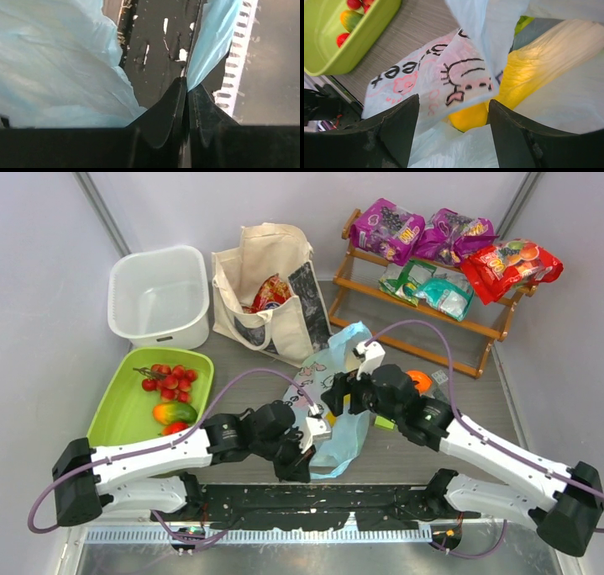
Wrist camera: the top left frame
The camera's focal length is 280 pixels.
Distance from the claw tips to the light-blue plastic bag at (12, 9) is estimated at 0.154 m.
